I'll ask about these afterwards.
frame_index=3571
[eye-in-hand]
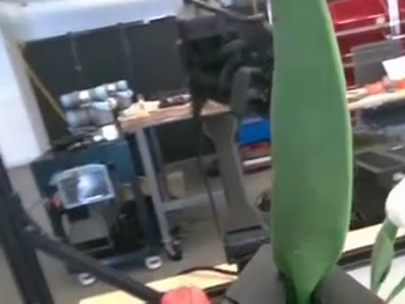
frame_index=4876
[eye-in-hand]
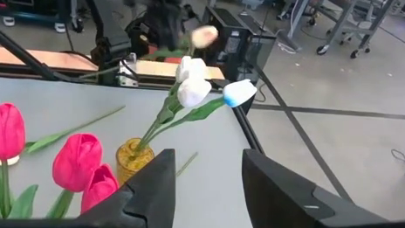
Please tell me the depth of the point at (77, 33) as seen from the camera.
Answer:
approx. 8.5 feet
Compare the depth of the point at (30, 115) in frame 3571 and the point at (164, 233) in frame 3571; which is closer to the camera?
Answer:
the point at (164, 233) in frame 3571
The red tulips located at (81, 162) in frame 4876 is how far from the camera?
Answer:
approx. 0.7 feet
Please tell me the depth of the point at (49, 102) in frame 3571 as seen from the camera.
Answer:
approx. 15.8 feet
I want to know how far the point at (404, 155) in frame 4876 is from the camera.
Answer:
approx. 8.0 feet
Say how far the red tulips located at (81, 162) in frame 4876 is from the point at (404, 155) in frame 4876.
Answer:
approx. 9.4 feet
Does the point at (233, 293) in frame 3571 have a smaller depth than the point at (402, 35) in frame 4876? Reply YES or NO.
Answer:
YES
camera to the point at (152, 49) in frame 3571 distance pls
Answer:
approx. 15.4 feet
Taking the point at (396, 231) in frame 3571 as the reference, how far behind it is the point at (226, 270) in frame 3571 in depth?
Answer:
approx. 1.7 feet
